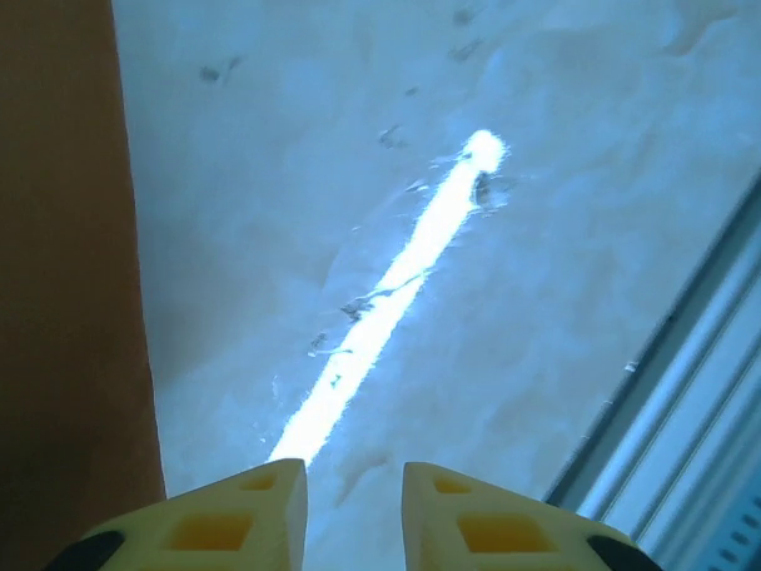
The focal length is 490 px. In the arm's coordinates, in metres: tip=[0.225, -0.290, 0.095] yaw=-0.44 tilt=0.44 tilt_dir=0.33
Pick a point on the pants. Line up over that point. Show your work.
Pants: pixel (48, 313)
Spot straight below the gripper: (286, 376)
Gap right in the picture ≈ -0.066 m
Gap up in the picture ≈ 0.025 m
Picture right, in the arm's axes = (cos(yaw), sin(yaw)) = (cos(-0.44), sin(-0.44)) = (0.905, -0.426)
Picture up, in the arm's axes = (-sin(yaw), cos(yaw)) = (0.426, 0.905)
Move = gap right × picture right + gap up × picture up = -0.066 × (0.905, -0.426) + 0.025 × (0.426, 0.905) = (-0.049, 0.051) m
Target = tip + move = (0.225, -0.290) + (-0.049, 0.051) = (0.176, -0.239) m
Distance to move = √((-0.049)² + 0.051²) = 0.071 m
Lined up already (within 0.02 m)? 0.071 ≥ 0.02, so no
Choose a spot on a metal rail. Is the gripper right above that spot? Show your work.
Metal rail: pixel (699, 413)
Spot straight below the gripper: (286, 376)
Gap right in the picture ≈ 0.194 m
Gap up in the picture ≈ -0.036 m
Picture right, in the arm's axes = (cos(yaw), sin(yaw)) = (cos(-0.44), sin(-0.44)) = (0.905, -0.426)
Picture up, in the arm's axes = (-sin(yaw), cos(yaw)) = (0.426, 0.905)
Move = gap right × picture right + gap up × picture up = 0.194 × (0.905, -0.426) + (-0.036) × (0.426, 0.905) = (0.160, -0.115) m
Target = tip + move = (0.225, -0.290) + (0.160, -0.115) = (0.385, -0.405) m
Distance to move = √(0.160² + (-0.115)²) = 0.197 m
Lined up (within 0.02 m)? 0.197 ≥ 0.02, so no
